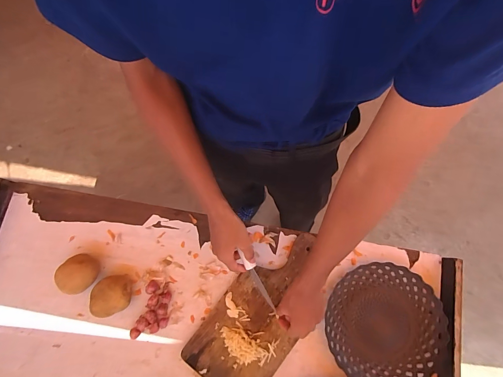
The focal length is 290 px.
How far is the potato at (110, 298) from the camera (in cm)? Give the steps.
Edges: (90, 295), (131, 295)
Actual size ≈ 8.3 cm
Size in pixels = 131 - 90 = 41 px
Distance from the camera = focal length * actual size / size in pixels = 290 * 8.3 / 41 = 58.7 cm
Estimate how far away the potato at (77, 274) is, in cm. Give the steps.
Edges: (59, 290), (97, 258)
Actual size ≈ 9.9 cm
Size in pixels = sqrt((97 - 59)^2 + (290 - 258)^2) = 50 px
Distance from the camera = focal length * actual size / size in pixels = 290 * 9.9 / 50 = 57.4 cm
